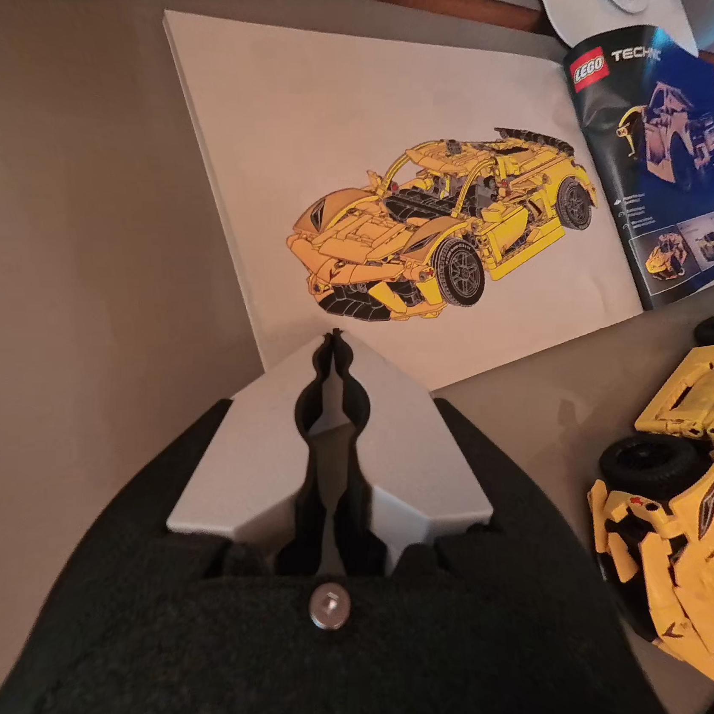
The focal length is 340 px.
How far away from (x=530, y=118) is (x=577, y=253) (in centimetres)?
9.3

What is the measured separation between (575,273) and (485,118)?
4.36 inches

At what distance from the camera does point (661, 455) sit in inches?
7.87

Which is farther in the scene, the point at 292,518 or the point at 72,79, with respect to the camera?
the point at 72,79

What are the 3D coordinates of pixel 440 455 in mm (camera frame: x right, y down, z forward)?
(19, 23, 79)

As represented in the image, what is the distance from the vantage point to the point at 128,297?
12.8cm

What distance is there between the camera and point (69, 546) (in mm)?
108

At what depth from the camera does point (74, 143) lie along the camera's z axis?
5.08 inches

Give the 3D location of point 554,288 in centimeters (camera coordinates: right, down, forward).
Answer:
(12.1, -4.1, 22.0)

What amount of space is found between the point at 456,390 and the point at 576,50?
0.856 ft

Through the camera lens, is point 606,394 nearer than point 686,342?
Yes

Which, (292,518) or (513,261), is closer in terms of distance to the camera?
(292,518)

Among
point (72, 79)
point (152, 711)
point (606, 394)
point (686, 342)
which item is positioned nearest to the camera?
point (152, 711)

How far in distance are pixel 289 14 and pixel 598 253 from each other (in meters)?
0.231

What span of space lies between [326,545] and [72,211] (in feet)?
0.544

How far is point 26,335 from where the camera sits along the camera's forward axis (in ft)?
0.370

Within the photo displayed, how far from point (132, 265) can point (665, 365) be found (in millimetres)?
345

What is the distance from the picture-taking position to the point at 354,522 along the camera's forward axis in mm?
147

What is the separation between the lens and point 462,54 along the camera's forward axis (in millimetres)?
220

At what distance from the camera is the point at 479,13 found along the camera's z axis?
245 mm

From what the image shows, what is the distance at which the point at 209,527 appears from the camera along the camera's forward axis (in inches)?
2.41

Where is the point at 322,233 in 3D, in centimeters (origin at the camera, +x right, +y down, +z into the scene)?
(-1.7, -5.7, 16.2)

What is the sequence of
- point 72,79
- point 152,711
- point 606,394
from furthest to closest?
1. point 606,394
2. point 72,79
3. point 152,711
